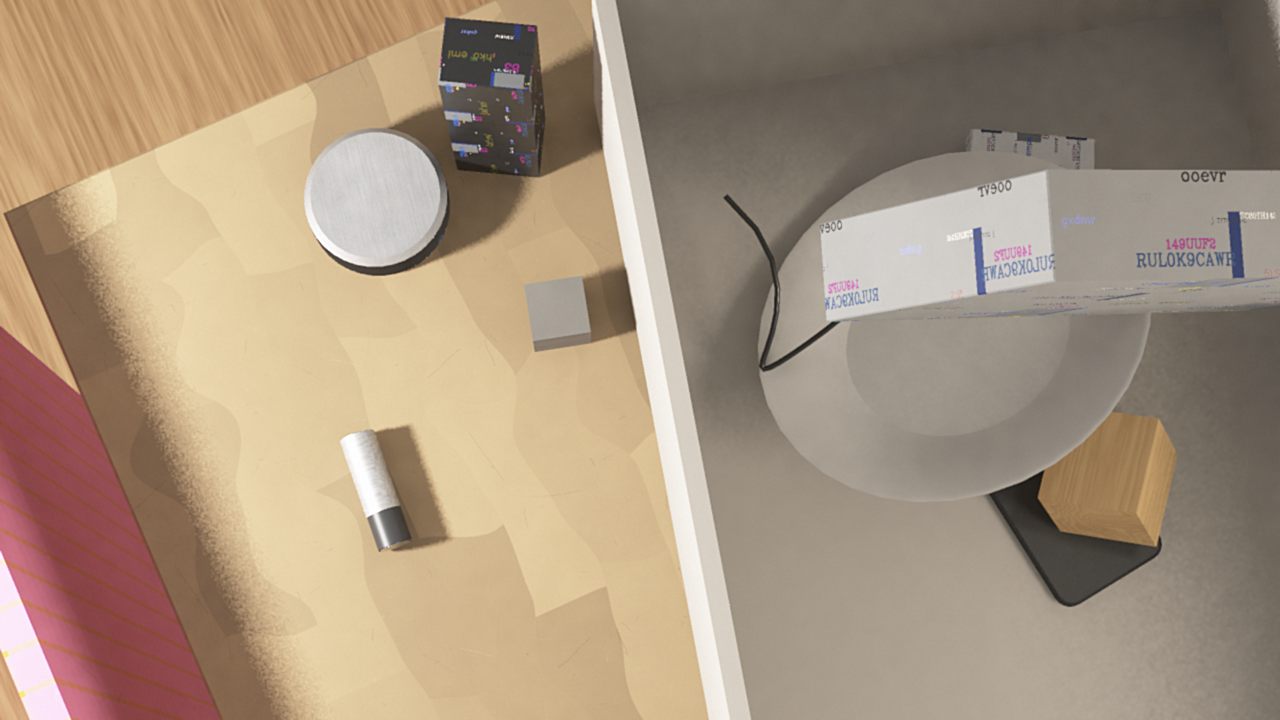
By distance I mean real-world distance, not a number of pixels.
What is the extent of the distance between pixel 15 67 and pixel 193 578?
906 mm

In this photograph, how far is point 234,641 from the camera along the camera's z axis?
5.025ft

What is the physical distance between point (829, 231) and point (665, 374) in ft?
0.378

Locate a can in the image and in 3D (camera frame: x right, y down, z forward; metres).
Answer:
(377, 201), at (-0.156, -0.094, 1.546)

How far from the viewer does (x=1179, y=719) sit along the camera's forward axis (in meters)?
1.526

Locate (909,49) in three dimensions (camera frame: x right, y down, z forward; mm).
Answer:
(163, -187, 1574)

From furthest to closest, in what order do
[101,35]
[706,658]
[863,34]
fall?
[101,35]
[863,34]
[706,658]

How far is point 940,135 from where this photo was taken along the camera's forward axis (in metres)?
1.591

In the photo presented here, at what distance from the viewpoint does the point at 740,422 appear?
1.556 m

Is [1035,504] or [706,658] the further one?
[1035,504]

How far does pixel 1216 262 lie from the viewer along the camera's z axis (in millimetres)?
1234

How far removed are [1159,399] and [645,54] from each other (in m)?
0.373

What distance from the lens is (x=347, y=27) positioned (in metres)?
2.315

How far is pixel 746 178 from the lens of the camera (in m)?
1.584

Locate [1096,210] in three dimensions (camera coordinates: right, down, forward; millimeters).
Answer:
(211, -69, 1203)

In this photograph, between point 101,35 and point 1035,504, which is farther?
point 101,35

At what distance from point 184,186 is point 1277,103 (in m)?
0.653

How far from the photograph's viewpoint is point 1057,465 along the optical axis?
1.485 meters
